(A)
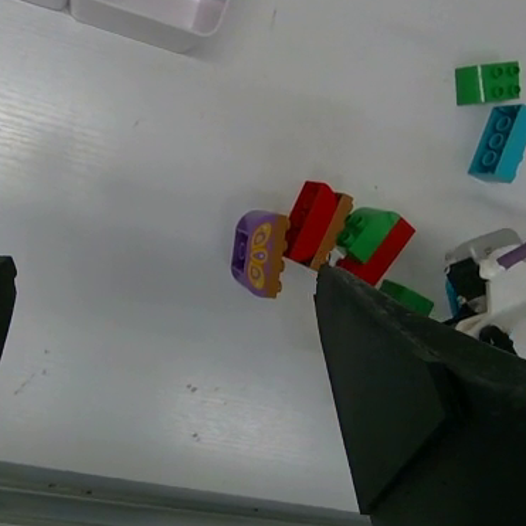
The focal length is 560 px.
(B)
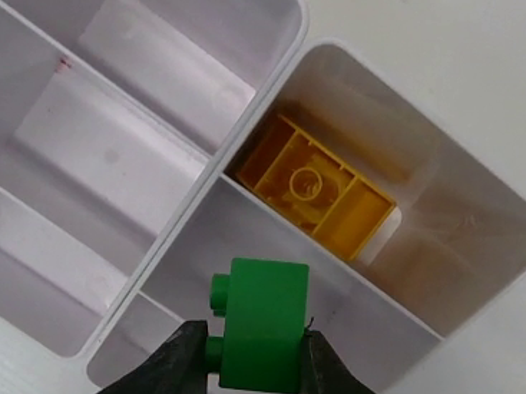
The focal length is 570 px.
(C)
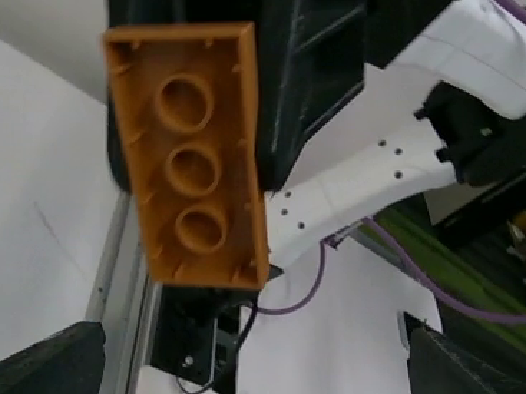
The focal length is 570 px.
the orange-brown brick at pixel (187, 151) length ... 6.3 cm
